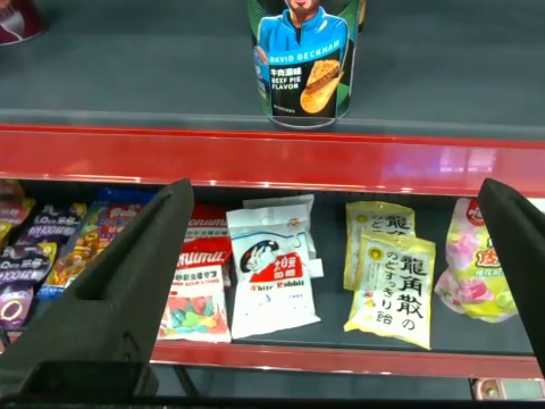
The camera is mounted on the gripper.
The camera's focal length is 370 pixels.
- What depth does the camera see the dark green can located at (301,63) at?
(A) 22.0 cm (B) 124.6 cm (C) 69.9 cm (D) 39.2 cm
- (A) 22.0 cm
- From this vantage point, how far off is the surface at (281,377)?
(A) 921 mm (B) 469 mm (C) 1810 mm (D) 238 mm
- (A) 921 mm
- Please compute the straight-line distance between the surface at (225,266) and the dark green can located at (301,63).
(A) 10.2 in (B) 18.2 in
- (B) 18.2 in
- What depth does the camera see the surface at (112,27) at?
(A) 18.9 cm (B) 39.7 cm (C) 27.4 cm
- (B) 39.7 cm
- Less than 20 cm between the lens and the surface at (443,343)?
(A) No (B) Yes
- (A) No
